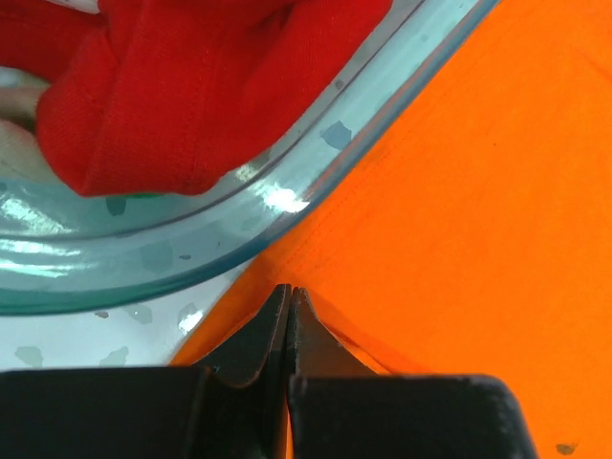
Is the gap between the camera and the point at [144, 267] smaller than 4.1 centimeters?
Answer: nope
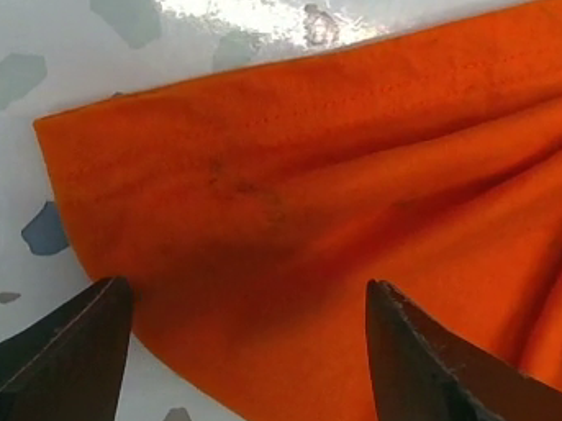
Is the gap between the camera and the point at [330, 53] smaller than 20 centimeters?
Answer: yep
